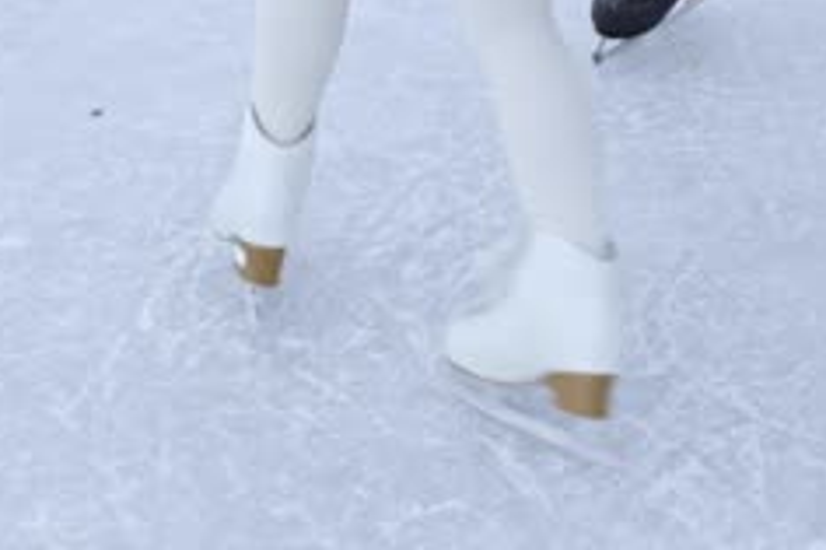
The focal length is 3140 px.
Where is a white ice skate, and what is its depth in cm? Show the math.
Location: (551, 327)
Edge pixels: (477, 376), (617, 275)
Size in the image = sqrt((617 - 477)^2 + (376 - 275)^2) = 173 px
Actual size: about 18.1 cm
Distance from the camera = focal length * actual size / size in the image = 3140 * 18.1 / 173 = 328.5 cm
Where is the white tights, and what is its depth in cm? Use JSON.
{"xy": [488, 29], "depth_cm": 319.0}
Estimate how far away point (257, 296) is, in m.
3.498
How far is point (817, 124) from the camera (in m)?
3.953
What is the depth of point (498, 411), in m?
3.337
